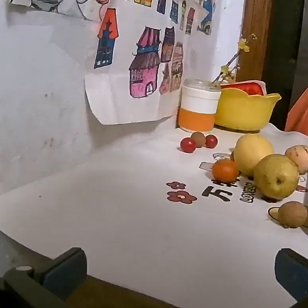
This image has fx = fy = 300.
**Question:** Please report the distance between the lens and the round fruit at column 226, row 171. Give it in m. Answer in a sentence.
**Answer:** The camera sees the round fruit at column 226, row 171 at a depth of 0.352 metres.

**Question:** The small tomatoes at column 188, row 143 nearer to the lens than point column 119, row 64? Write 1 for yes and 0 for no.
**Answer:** 0

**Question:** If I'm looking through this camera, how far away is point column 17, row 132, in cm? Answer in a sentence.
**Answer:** The distance from the camera to point column 17, row 132 is 26.4 centimetres.

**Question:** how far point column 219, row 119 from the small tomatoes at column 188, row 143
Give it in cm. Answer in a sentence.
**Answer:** Taking depth into account, point column 219, row 119 and the small tomatoes at column 188, row 143 are 24.5 centimetres apart.

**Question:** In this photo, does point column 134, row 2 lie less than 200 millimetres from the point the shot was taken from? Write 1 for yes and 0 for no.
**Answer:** 0

